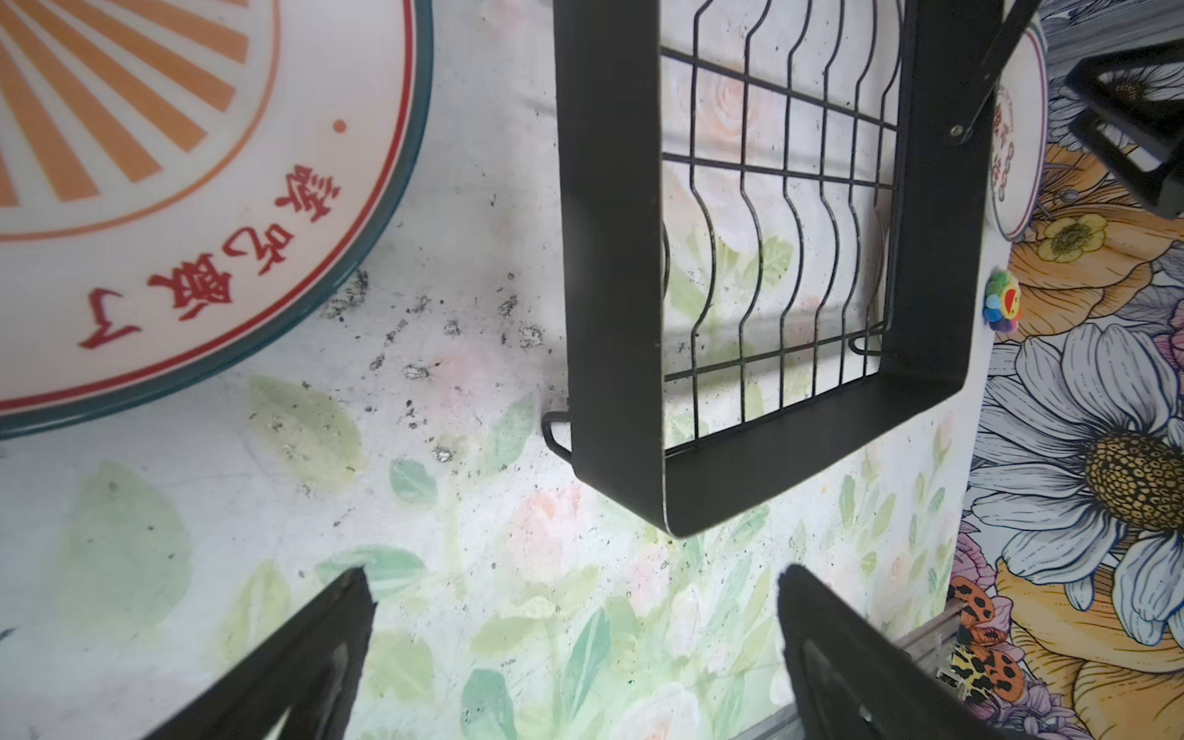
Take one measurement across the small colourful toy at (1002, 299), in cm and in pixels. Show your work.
Physical size ≈ 7.0 cm
Edge pixels: (1002, 271), (1002, 332)
Size in the image = 332 - 271 = 61 px
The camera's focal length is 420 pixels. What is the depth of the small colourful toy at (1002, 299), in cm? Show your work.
Distance from the camera = focal length · physical size / size in the image = 420 · 7.0 / 61 = 48.2 cm
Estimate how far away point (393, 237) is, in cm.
14.3
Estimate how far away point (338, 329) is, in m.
0.14
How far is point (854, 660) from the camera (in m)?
0.07
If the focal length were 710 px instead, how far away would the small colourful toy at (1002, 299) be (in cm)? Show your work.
Distance from the camera = focal length · physical size / size in the image = 710 · 7.0 / 61 = 81.5 cm
